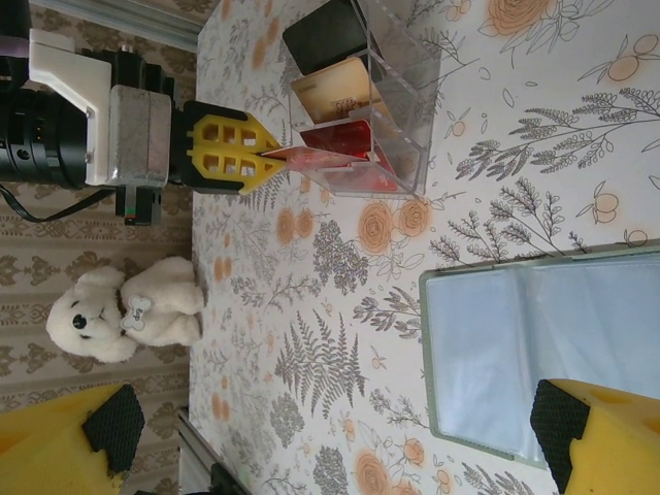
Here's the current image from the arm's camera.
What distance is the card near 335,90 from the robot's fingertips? 22.5 cm.
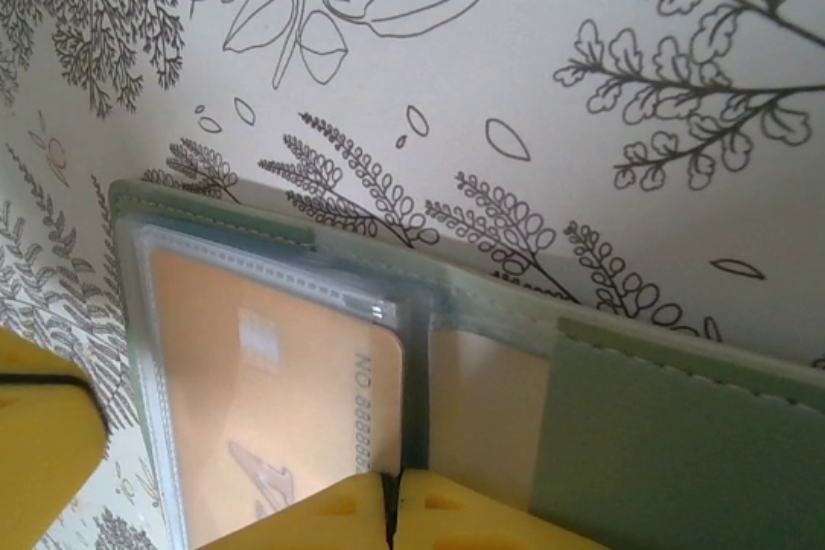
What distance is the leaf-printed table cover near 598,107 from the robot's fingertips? 6.5 cm.
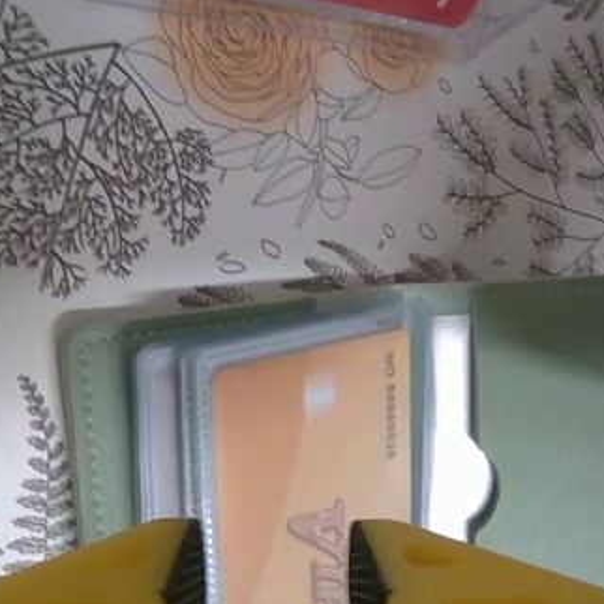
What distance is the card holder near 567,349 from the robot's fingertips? 12.8 cm.
